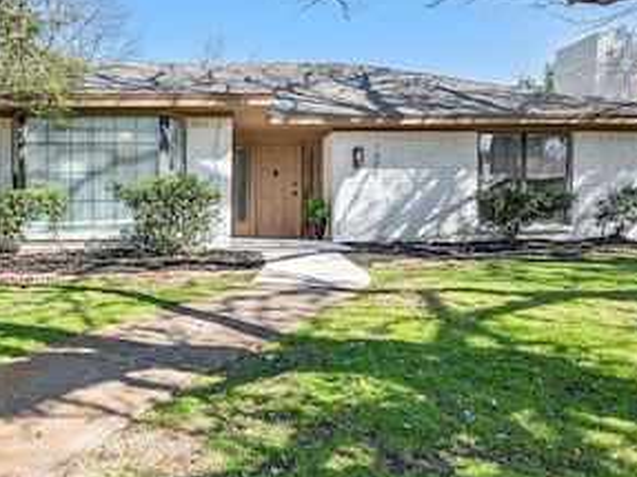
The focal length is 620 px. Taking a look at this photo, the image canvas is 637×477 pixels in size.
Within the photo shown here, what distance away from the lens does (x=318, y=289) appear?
778cm

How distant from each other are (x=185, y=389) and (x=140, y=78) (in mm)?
10494

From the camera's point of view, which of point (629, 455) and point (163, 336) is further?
point (163, 336)

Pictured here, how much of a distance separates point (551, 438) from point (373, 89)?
12.1 metres

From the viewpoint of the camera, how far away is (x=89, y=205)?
1115 cm

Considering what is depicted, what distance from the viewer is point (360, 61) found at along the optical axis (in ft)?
57.2

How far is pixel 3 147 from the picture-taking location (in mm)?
11004

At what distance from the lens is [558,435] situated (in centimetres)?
364

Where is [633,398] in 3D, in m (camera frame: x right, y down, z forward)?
(1.94, 1.00, 4.33)

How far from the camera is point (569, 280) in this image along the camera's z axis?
8616 millimetres

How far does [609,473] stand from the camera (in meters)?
3.24

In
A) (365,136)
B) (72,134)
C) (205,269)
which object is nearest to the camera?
(205,269)

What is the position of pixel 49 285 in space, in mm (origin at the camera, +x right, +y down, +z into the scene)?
(-3519, 605, 7681)

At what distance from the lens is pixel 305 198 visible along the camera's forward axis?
15.2 m

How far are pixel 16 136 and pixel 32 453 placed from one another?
9.29m

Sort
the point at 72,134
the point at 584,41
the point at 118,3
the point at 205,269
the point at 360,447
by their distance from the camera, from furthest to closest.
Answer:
the point at 118,3 > the point at 584,41 > the point at 72,134 > the point at 205,269 > the point at 360,447

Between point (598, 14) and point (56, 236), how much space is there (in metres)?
9.05

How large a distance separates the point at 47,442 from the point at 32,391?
82 cm

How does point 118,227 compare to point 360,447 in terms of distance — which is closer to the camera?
point 360,447

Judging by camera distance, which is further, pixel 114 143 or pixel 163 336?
pixel 114 143

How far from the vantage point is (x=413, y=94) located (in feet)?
47.6

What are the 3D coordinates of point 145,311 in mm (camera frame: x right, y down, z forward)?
(-1819, 752, 6262)

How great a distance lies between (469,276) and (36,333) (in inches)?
230
